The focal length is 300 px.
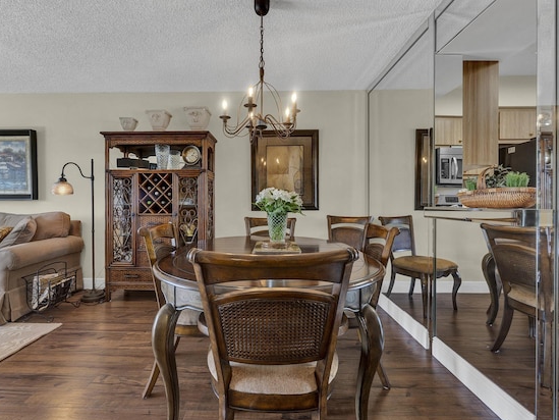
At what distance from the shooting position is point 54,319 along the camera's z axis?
8.29 feet

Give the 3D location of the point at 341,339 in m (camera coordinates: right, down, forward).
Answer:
(0.48, 1.01, 2.33)

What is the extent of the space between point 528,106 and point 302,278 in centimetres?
137

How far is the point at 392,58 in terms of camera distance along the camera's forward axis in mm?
2821

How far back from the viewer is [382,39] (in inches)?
98.4

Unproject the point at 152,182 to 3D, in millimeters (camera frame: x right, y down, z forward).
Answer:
(-1334, -282, 3029)

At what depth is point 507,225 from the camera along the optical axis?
4.85 ft

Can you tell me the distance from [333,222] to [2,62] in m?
3.52

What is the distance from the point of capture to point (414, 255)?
2674mm

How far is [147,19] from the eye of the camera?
213cm

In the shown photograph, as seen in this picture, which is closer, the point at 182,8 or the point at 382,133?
the point at 182,8

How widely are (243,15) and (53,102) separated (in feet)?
9.07

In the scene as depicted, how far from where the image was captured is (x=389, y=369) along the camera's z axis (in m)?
1.92

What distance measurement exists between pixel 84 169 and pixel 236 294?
138 inches

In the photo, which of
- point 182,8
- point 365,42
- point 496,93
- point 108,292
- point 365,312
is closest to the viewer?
point 365,312

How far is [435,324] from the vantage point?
2122 mm

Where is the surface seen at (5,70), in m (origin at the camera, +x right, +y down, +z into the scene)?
(-2.78, -1.41, 2.87)

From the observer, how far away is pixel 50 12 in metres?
2.03

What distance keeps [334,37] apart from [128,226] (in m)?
2.68

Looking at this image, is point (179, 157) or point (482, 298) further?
point (179, 157)

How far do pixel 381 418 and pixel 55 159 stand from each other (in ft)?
13.4

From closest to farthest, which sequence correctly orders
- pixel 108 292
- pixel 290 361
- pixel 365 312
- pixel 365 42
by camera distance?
pixel 290 361
pixel 365 312
pixel 365 42
pixel 108 292

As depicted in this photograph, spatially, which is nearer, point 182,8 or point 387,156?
point 182,8
